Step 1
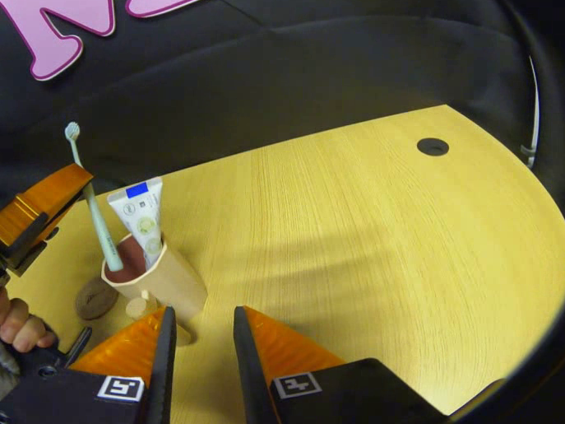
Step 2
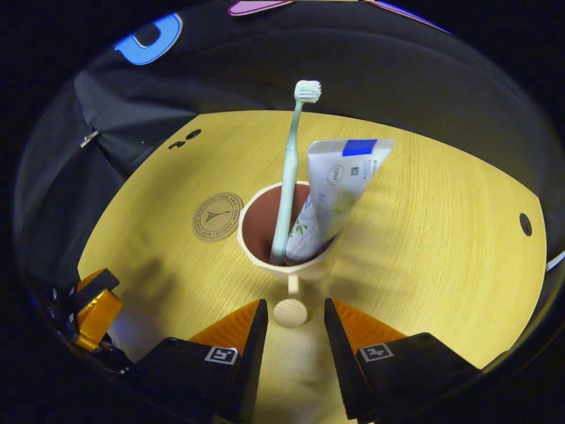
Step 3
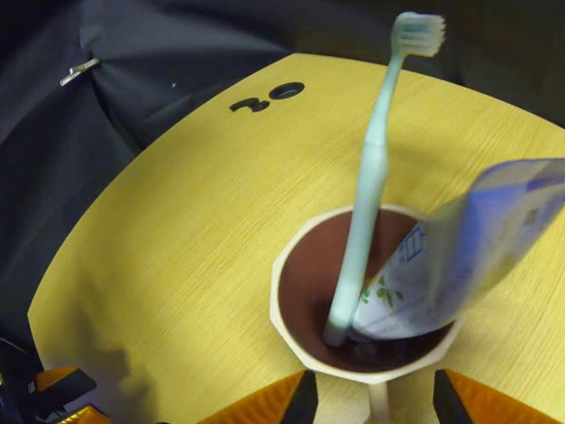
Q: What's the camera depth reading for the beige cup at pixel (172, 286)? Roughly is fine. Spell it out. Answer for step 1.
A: two hundred twenty millimetres
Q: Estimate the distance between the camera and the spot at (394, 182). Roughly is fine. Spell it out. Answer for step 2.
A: two hundred thirty-nine millimetres
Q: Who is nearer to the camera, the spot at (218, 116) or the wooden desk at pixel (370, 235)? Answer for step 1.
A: the wooden desk at pixel (370, 235)
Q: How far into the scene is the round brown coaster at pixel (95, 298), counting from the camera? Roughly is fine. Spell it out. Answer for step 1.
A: two hundred ninety-seven millimetres
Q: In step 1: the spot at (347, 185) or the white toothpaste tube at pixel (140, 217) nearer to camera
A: the white toothpaste tube at pixel (140, 217)
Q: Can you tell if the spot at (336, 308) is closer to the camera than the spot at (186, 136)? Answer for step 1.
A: yes
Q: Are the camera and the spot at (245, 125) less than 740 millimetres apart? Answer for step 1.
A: yes
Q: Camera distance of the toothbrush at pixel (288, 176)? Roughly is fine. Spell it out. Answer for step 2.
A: one hundred forty-three millimetres
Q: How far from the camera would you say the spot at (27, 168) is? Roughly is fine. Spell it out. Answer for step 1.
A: four hundred nineteen millimetres
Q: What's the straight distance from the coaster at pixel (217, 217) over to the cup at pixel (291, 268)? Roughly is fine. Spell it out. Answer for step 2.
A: one hundred ninety-nine millimetres
